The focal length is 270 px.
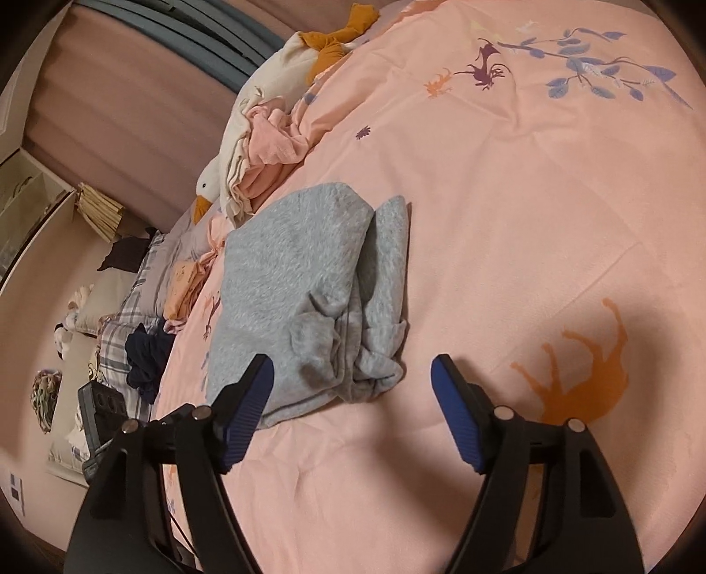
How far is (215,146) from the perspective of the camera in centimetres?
118.0

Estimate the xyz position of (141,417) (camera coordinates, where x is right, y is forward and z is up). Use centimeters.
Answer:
(-72.6, 62.7, -44.2)

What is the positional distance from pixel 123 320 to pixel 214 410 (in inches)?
50.72

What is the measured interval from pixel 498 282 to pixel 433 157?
13.7 cm

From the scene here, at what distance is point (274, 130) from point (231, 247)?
265 mm

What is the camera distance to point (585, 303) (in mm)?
85

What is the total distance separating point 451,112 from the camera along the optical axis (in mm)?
217

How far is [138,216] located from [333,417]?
192.9cm

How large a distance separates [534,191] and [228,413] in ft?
0.596

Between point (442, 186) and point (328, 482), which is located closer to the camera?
point (328, 482)

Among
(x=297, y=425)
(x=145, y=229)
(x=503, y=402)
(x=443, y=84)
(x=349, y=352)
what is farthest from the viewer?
(x=145, y=229)

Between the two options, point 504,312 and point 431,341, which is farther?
point 431,341

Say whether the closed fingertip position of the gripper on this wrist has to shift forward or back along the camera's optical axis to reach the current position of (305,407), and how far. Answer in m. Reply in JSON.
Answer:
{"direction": "forward", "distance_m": 0.035}

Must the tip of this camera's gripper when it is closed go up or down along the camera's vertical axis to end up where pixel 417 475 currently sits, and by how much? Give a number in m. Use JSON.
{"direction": "down", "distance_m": 0.054}

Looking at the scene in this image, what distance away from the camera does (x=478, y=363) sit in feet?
0.367

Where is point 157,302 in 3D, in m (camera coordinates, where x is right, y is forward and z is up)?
(-0.793, 0.878, -0.057)

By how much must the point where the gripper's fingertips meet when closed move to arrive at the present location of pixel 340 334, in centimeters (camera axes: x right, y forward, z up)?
(-0.9, 2.4, 1.0)

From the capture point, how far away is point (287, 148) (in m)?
0.429

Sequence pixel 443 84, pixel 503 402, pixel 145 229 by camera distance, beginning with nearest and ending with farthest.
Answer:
pixel 503 402
pixel 443 84
pixel 145 229

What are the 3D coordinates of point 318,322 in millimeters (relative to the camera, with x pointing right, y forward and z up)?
(-18, 141, -18)

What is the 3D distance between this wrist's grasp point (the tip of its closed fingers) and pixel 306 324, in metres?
0.033

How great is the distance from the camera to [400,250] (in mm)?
171

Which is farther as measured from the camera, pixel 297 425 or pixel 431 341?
pixel 297 425

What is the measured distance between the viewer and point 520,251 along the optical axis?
11.9 cm

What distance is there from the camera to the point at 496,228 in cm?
13.5

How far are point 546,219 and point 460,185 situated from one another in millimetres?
71

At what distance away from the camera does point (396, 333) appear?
0.150 metres
